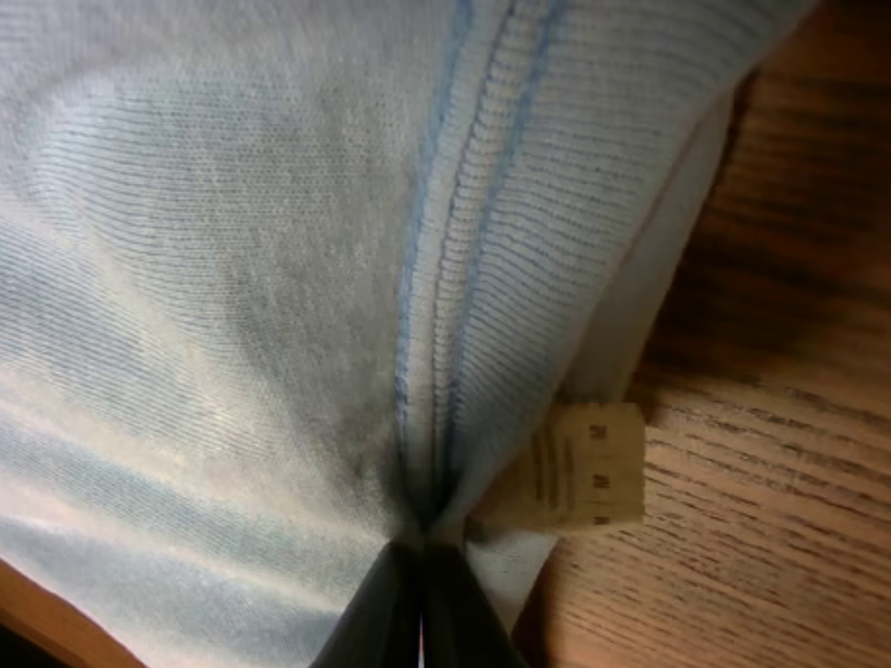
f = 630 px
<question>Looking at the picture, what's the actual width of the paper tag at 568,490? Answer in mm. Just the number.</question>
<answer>20</answer>
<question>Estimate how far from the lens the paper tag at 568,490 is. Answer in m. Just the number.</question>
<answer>0.093</answer>
